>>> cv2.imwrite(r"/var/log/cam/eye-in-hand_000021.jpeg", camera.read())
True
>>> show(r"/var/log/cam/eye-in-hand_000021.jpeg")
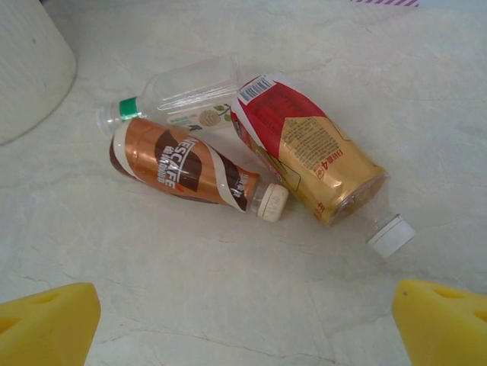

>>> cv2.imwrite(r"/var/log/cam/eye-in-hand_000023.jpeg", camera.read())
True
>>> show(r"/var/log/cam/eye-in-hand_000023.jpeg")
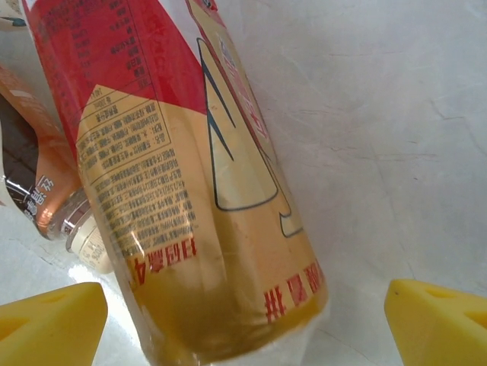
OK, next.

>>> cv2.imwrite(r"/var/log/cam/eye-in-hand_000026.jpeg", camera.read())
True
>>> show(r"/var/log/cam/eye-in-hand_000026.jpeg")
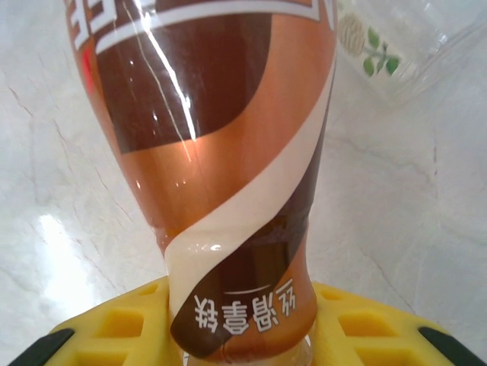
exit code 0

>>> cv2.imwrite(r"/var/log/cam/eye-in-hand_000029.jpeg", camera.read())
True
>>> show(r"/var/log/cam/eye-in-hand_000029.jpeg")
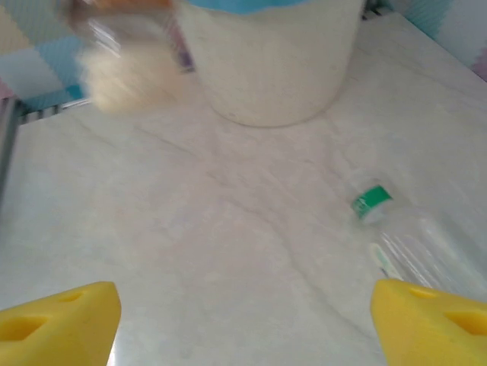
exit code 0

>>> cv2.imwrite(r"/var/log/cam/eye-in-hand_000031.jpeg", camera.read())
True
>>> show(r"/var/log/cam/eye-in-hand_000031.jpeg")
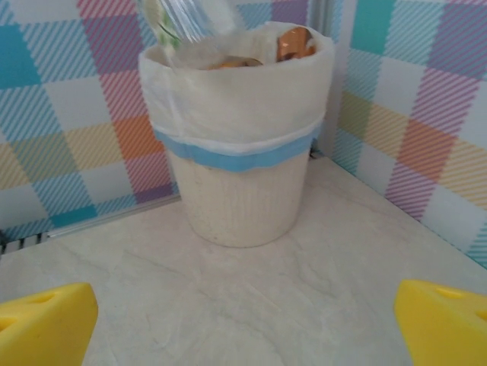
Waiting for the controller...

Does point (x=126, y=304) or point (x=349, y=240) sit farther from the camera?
That's point (x=349, y=240).

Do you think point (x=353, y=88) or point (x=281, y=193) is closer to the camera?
The nearer one is point (x=281, y=193).

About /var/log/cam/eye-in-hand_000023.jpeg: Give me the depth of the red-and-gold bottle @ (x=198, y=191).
77 mm, roughly.

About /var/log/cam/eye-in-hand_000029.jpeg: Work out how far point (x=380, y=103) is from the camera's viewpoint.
Estimated at 423 mm.

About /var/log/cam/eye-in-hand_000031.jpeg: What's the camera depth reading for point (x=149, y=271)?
Around 478 mm.

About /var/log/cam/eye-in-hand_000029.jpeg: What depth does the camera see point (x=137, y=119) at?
I'd say 474 mm.

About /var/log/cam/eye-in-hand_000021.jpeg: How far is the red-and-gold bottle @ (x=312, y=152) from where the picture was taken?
Maybe 225 mm.

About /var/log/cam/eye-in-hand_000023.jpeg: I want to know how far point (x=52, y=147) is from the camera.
Depth: 128 mm.

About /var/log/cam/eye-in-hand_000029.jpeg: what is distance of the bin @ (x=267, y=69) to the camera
I'd say 329 mm.

